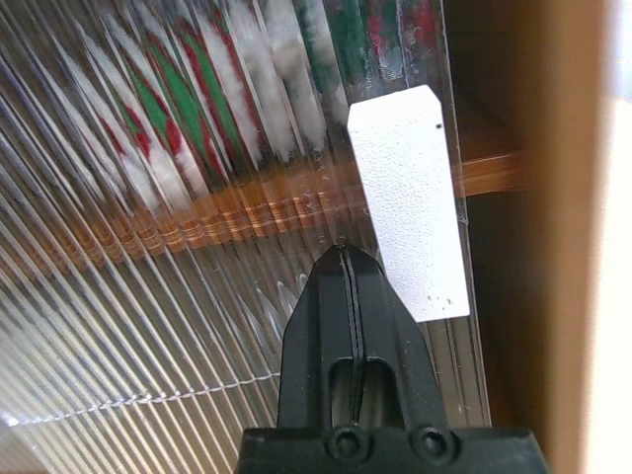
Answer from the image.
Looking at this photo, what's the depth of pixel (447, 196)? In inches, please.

3.3 in

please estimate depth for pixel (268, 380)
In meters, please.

0.148 m

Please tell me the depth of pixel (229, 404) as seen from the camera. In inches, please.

6.1 in

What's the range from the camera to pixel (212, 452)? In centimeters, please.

17.3 cm

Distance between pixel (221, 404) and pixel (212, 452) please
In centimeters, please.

3.5 cm

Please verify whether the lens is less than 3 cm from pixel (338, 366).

no

